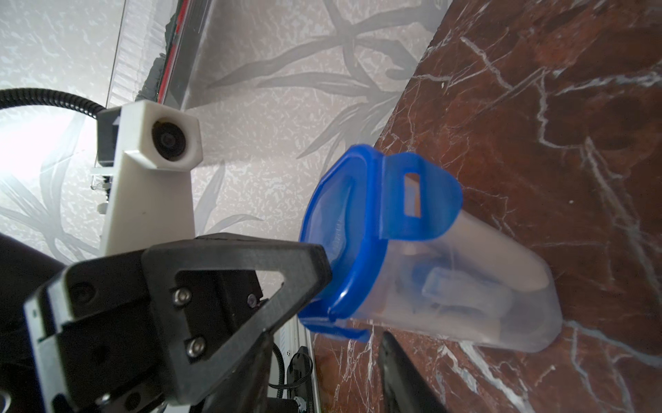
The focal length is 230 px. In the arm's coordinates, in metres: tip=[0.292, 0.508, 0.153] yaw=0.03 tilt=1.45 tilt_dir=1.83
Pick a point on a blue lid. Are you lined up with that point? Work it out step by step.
Blue lid: at (355, 217)
Going straight down, the gripper lands at: (529, 391)
Error right in the image ~ 0.038 m, ignoring height (the point only appears left of the landing spot because of the viewpoint)
Error up in the image ~ 0.030 m
Image right, in the arm's axes = (cos(yaw), sin(yaw)) = (cos(0.03), sin(0.03)) = (1.000, 0.030)
Image up, in the arm's axes = (-sin(yaw), cos(yaw)) = (-0.030, 1.000)
Move = error right * image right + error up * image up = 0.038 * (1.000, 0.030) + 0.030 * (-0.030, 1.000) = (0.037, 0.031) m
Target = tip + move = (0.292, 0.508) + (0.037, 0.031) = (0.329, 0.539) m
Length of the move = sqrt(0.037**2 + 0.031**2) = 0.048 m
Lined up (within 0.02 m)? 0.048 >= 0.02, so no
